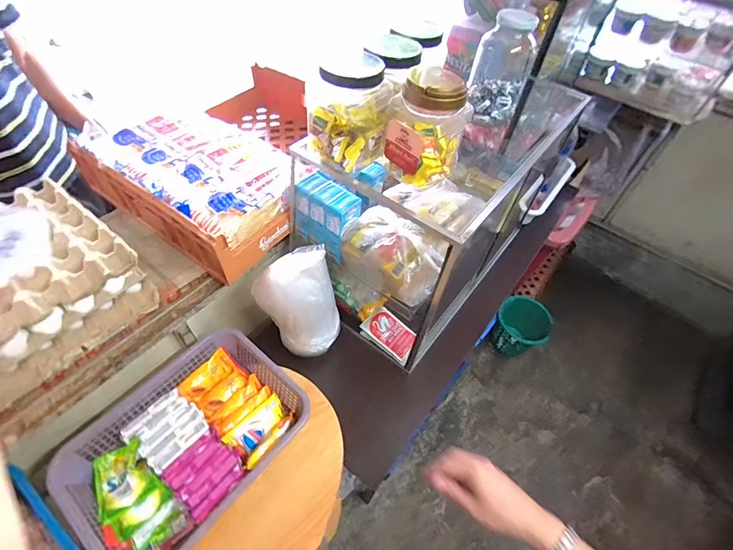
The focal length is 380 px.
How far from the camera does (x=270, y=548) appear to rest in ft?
1.939

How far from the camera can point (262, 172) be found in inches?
29.79

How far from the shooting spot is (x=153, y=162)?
0.771 m

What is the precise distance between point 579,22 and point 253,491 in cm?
150.3

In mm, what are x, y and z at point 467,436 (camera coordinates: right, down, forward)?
(387, 618, 1449)

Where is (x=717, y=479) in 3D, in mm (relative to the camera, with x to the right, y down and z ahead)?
(1333, 776, 1432)

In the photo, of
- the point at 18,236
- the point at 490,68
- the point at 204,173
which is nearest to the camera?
the point at 18,236

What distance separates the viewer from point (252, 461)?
2.034 feet

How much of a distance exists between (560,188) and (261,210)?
3.393ft

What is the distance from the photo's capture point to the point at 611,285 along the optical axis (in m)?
2.121

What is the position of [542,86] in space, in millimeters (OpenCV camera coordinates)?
(575, -613, 1231)

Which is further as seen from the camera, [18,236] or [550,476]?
[550,476]

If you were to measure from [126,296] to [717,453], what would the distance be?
207.7cm

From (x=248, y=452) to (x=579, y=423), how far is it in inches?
55.98

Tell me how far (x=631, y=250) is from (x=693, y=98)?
77.8 cm

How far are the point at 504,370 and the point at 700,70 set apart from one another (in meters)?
1.452

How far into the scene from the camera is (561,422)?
5.116 ft

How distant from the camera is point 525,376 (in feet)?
5.667

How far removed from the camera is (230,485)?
596 mm

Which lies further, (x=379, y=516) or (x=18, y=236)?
(x=379, y=516)

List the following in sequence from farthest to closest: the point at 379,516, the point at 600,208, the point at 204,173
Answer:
the point at 600,208
the point at 379,516
the point at 204,173

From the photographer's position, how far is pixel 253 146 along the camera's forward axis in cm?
83.8

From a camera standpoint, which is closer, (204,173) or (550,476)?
(204,173)
